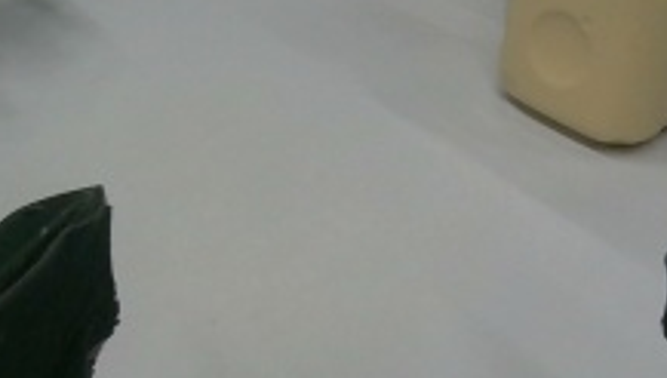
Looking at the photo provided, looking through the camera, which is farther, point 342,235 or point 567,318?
point 342,235

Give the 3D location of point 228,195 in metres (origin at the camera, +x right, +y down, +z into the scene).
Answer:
(-0.044, 0.003, 0.282)

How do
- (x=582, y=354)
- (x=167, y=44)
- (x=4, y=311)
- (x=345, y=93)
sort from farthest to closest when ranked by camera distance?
1. (x=167, y=44)
2. (x=345, y=93)
3. (x=582, y=354)
4. (x=4, y=311)

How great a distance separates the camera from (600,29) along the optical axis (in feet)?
0.871

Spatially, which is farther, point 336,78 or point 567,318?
point 336,78

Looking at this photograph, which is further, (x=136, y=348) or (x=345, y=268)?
(x=345, y=268)

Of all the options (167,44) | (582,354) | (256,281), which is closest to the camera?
(582,354)

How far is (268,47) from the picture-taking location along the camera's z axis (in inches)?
15.19

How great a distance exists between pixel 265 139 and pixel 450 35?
143mm

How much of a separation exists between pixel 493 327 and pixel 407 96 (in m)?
0.149

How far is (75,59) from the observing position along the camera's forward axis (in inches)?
15.05

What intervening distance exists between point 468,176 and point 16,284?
23.7 cm

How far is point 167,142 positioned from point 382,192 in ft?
0.349

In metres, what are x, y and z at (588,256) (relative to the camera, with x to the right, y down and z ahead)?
(0.094, 0.025, 0.247)

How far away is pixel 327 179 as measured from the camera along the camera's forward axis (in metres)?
0.288

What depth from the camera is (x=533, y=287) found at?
0.236 metres

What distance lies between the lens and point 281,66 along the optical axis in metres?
0.368

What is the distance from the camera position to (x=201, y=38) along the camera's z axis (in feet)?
1.306

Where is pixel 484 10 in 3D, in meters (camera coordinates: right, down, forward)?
(0.093, -0.111, 0.416)

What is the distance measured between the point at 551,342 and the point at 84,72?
0.934 ft

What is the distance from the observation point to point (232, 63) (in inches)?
14.64

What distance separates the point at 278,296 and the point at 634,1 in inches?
6.75

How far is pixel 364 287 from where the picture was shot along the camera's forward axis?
239mm
